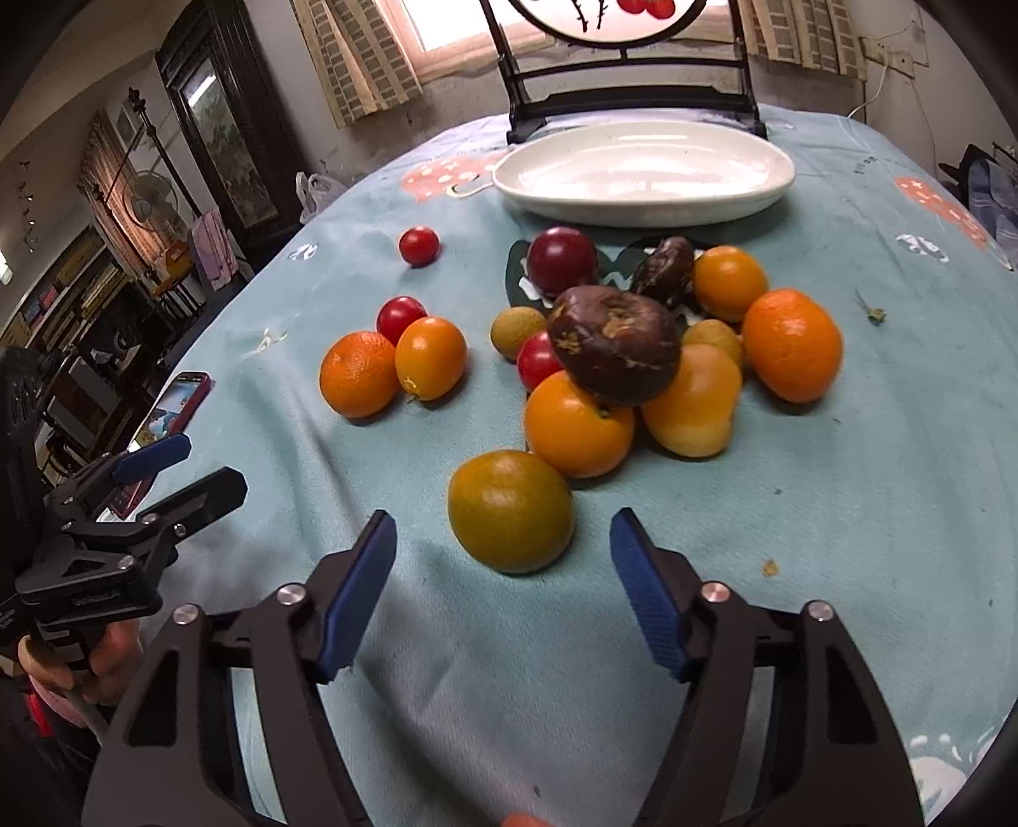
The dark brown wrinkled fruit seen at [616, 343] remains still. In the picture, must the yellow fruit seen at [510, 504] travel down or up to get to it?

up

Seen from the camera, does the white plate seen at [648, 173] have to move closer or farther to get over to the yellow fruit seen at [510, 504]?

closer

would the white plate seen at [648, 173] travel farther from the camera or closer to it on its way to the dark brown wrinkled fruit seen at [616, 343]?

closer

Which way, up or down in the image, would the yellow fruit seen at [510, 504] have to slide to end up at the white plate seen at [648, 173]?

up

